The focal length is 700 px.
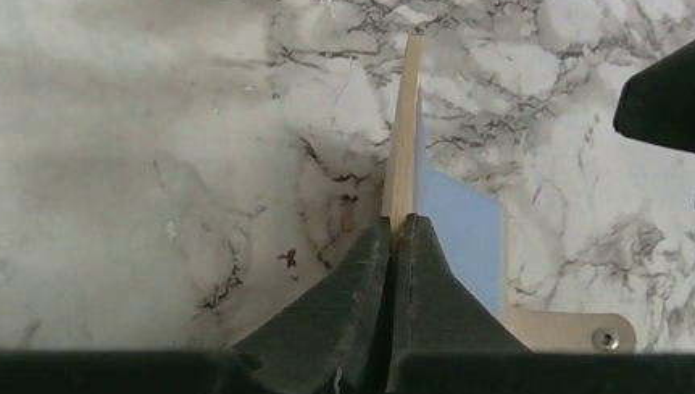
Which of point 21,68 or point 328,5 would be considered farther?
point 328,5

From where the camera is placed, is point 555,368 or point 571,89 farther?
point 571,89

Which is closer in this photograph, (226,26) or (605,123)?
(226,26)

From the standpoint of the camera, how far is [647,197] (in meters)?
0.399

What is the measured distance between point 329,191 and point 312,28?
0.052 m

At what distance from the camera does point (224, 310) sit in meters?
0.190

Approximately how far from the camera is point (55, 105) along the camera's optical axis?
0.164 m

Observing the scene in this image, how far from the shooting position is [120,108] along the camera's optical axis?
175mm

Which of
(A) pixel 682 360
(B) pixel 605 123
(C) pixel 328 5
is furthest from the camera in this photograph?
(B) pixel 605 123

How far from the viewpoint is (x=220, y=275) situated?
19.0 centimetres

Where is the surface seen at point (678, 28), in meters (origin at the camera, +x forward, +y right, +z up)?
(0.479, 0.243, 0.123)

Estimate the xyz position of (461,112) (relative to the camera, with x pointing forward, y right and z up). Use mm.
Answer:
(274, 46, 34)

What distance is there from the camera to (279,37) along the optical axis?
0.697ft

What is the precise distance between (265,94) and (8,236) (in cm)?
7.9

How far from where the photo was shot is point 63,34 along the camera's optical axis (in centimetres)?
16.7

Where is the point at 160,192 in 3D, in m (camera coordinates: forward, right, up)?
(0.180, -0.046, 0.001)

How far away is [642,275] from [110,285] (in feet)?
1.003

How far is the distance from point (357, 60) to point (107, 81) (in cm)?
8.9

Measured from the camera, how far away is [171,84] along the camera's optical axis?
7.31 inches

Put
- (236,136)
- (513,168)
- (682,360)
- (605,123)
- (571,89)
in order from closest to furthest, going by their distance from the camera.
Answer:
(682,360), (236,136), (513,168), (571,89), (605,123)

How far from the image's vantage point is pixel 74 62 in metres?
0.168

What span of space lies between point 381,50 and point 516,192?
0.094 m

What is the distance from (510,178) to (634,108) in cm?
14.9
